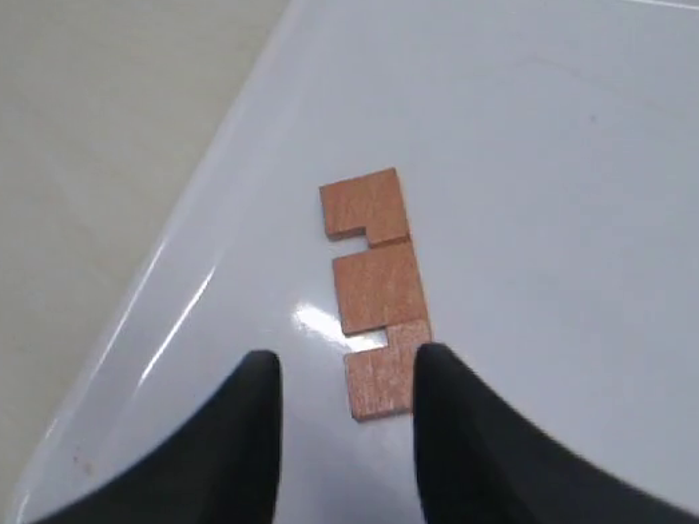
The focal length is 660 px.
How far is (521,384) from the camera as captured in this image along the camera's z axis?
0.18 m

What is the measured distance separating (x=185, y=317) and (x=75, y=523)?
0.15m

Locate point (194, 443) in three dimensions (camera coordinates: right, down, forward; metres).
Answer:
(-0.020, 0.023, 0.083)

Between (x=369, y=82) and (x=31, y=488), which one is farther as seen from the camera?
(x=369, y=82)

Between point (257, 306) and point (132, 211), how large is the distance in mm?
62

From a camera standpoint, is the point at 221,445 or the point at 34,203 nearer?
the point at 221,445

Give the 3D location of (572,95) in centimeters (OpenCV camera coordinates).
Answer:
(7.3, -5.5, 21.9)

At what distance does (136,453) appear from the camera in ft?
0.65

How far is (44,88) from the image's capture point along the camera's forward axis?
0.870 feet

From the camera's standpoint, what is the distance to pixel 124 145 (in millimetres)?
245

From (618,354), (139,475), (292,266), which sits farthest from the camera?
(292,266)

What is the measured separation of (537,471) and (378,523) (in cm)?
11.3

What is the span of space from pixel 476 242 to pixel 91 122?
0.510ft

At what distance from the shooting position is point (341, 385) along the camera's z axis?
7.63 inches

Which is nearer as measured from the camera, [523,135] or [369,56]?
[523,135]

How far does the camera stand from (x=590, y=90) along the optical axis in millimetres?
219

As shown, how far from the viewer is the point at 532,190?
0.21 m

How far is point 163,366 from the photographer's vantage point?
0.677 feet

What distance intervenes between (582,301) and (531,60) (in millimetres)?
88

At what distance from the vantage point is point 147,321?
0.21 metres

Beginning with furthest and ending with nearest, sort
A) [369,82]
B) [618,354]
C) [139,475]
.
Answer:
[369,82] → [618,354] → [139,475]

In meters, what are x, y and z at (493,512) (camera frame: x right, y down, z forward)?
(0.015, 0.026, 0.070)

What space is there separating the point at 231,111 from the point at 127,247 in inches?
2.46
